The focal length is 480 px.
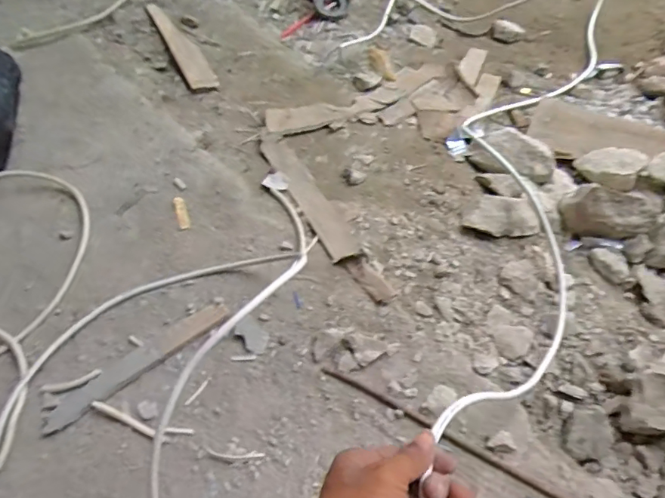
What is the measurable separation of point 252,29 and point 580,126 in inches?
28.63

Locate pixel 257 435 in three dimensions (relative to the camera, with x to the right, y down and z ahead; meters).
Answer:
(-0.094, 0.234, 0.601)

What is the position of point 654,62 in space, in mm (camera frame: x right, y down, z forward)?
(678, -393, 1011)

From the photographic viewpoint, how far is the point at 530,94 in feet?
3.21

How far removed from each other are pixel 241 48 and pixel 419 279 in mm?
661

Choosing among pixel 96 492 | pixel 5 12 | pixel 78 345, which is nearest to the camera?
pixel 96 492

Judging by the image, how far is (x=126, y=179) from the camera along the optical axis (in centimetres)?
81.2

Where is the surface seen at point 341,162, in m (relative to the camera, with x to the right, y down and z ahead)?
(0.017, -0.152, 0.844)

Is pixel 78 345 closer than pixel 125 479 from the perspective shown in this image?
No

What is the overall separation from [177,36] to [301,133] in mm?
404

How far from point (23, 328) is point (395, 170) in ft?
2.04

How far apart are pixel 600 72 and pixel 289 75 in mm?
653

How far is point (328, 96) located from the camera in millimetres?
946

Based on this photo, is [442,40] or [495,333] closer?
[495,333]

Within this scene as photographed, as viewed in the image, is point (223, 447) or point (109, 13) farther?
point (109, 13)

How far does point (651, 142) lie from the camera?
0.85 meters

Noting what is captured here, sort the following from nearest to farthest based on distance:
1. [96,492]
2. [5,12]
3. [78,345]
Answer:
1. [96,492]
2. [78,345]
3. [5,12]

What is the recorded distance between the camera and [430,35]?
3.567ft

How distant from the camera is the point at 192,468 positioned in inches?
22.98

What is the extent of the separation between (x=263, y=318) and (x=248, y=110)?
43.6 centimetres

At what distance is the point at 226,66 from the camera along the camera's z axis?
1.00 m

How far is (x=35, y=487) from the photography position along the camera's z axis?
1.883 feet

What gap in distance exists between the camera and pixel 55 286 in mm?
712
